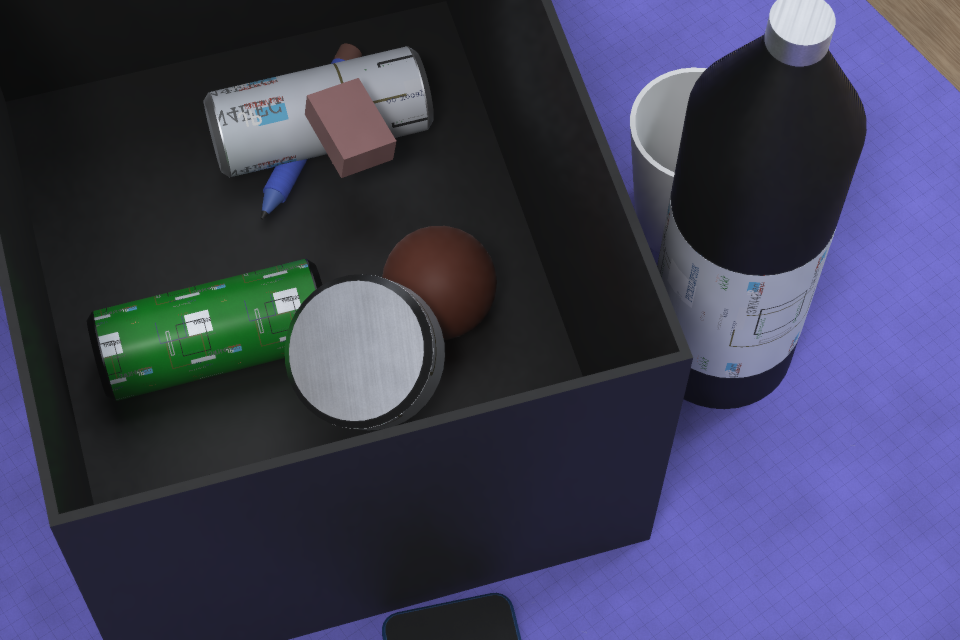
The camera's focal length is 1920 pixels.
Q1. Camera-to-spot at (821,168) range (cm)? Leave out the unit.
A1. 91.2

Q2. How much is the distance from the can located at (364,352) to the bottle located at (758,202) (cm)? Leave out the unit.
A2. 24.4

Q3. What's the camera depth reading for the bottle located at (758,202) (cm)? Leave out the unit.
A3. 92.5

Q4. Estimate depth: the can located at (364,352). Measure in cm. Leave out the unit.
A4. 104.7

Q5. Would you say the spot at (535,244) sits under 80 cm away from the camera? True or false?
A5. false

